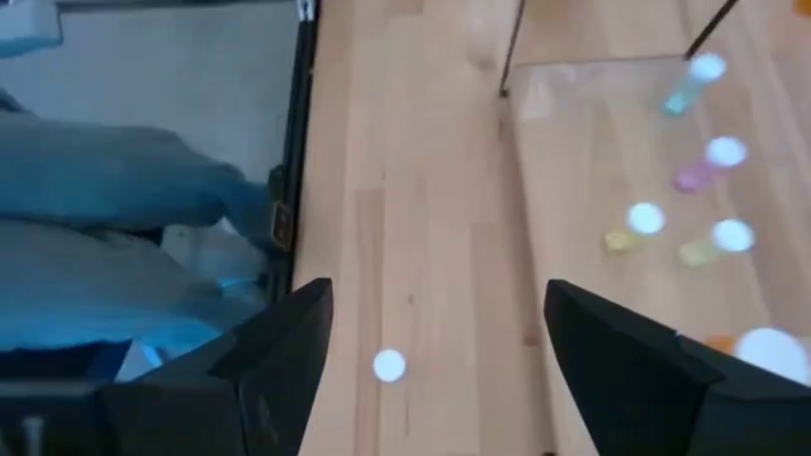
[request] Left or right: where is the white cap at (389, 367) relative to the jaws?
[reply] left
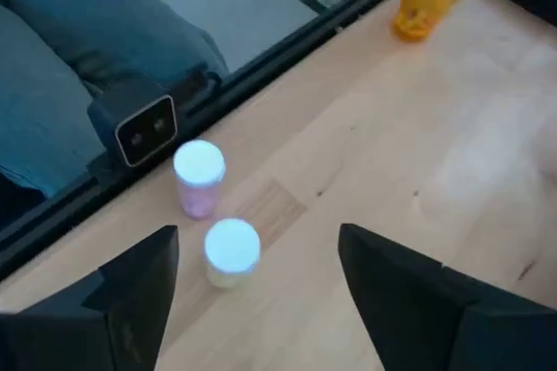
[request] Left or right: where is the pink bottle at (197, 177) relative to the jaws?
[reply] left
